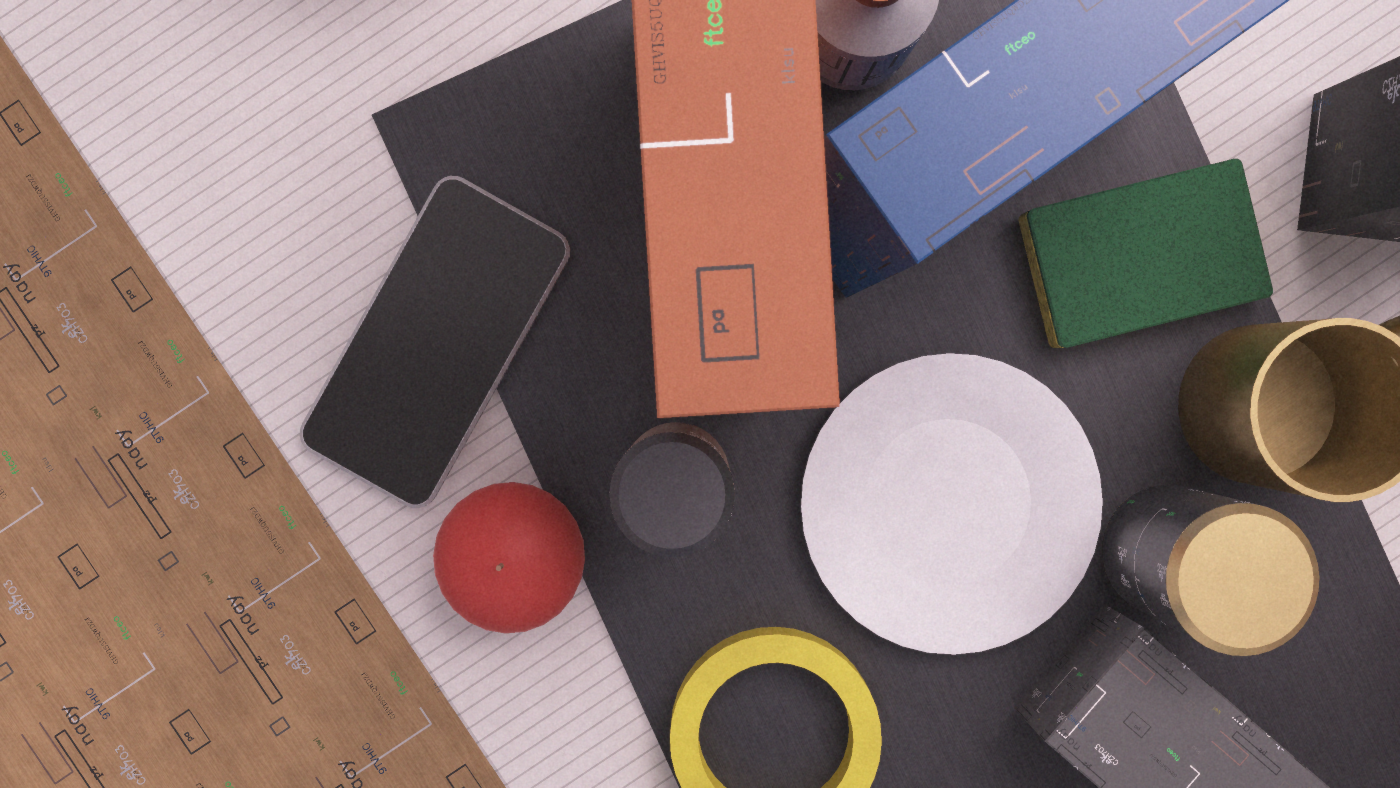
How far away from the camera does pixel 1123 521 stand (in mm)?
801

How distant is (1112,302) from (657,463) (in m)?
0.25

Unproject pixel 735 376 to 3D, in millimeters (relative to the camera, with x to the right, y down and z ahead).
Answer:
(11, -5, 499)

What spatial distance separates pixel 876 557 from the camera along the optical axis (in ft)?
2.70

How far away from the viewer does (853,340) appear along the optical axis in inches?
32.59

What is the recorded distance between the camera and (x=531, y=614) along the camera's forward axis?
0.77 m

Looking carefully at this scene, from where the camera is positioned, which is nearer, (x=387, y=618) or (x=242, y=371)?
(x=242, y=371)

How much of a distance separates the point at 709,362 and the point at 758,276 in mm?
30

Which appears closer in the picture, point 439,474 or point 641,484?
point 641,484

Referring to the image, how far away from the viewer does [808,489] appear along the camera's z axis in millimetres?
812

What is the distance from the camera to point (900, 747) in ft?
2.73

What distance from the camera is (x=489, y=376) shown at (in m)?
0.82

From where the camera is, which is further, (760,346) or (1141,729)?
(1141,729)

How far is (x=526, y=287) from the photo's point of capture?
81.9 centimetres

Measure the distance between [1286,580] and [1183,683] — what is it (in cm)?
7.7

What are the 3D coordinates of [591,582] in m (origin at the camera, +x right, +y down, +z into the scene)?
(-0.055, 0.095, 0.830)

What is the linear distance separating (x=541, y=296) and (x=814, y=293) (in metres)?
0.34
